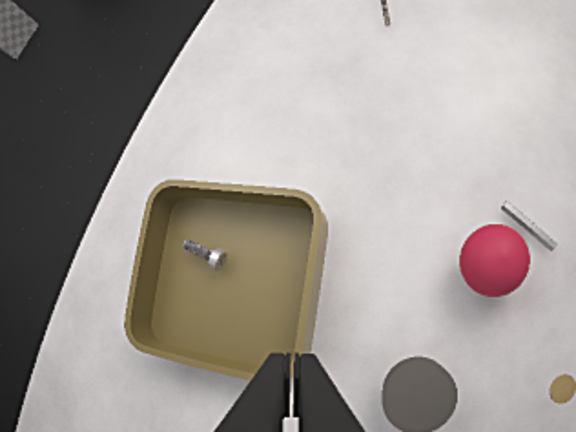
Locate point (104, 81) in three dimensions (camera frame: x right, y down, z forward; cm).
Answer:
(-73.9, -53.8, 145.6)

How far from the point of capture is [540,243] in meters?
0.239

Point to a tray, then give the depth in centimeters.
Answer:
[234,294], 27.8 centimeters

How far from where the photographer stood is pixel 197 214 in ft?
0.979

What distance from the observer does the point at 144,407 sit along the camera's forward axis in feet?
0.906

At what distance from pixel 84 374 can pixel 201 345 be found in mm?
118

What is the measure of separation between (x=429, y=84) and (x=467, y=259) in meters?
0.140

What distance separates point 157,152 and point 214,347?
164mm

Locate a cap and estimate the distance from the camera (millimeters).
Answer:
[418, 396], 212 millimeters

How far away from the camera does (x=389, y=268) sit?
0.854ft

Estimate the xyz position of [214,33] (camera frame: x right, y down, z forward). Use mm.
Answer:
(-68, -166, 342)

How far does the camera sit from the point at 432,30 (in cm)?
29.3

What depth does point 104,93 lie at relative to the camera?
1437mm

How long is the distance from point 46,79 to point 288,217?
1814mm

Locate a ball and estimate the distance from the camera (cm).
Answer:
[494, 259], 20.4 cm

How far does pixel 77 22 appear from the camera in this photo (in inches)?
63.62

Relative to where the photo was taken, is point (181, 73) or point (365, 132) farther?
point (181, 73)

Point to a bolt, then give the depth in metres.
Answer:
(205, 252), 0.278 metres

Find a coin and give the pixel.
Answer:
(562, 389)

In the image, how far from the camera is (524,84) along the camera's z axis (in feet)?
0.870
